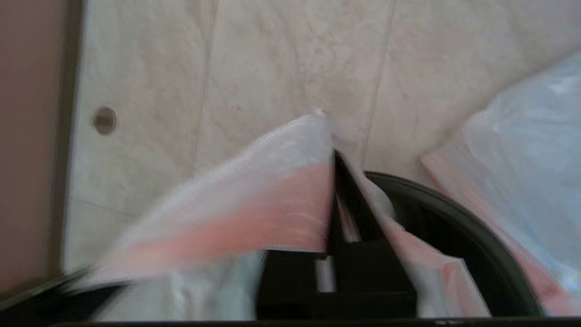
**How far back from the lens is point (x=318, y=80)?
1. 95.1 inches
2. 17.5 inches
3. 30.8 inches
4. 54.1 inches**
2

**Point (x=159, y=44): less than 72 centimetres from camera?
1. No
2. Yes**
2

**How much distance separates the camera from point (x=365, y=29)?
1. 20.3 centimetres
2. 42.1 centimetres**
2

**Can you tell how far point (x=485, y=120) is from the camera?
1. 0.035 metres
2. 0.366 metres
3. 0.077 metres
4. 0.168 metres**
2

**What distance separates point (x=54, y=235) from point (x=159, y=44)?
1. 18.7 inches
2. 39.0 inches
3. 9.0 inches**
1

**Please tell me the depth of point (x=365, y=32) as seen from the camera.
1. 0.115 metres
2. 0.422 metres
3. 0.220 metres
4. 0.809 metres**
2

